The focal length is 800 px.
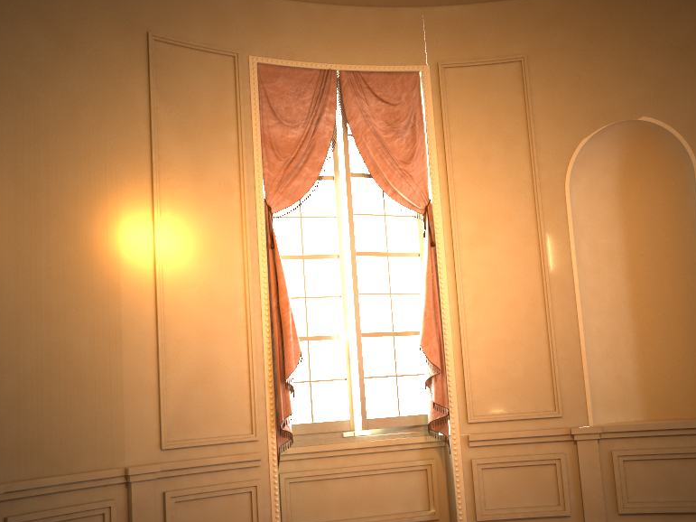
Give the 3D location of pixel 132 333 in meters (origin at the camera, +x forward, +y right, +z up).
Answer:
(5.11, -1.37, -0.46)

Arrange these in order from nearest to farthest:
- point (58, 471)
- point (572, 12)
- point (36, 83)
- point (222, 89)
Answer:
point (58, 471), point (36, 83), point (222, 89), point (572, 12)

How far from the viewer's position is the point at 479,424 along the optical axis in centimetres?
589

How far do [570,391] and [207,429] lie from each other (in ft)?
8.68

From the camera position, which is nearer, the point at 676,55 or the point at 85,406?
the point at 85,406

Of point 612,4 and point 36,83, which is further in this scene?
point 612,4

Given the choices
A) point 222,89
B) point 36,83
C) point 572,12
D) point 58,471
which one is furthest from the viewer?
point 572,12

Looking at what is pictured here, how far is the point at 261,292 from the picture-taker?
570cm

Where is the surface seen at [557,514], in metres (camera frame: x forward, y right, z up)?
(5.71, 1.52, -1.84)

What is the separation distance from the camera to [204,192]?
18.4ft

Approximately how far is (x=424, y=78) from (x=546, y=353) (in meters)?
2.34

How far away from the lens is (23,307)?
460 centimetres

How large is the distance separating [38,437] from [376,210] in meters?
2.96

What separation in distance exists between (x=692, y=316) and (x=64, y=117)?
4627mm

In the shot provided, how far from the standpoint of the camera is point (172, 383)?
206 inches

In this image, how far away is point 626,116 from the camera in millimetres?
6024

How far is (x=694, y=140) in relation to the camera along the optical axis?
5.78 m

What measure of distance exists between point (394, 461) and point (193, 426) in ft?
5.26

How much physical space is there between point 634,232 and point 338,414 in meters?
2.74

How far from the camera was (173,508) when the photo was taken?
16.6ft

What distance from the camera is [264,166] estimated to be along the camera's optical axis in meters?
5.89

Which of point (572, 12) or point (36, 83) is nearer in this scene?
point (36, 83)

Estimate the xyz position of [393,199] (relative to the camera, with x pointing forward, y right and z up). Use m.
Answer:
(6.17, 0.35, 0.47)
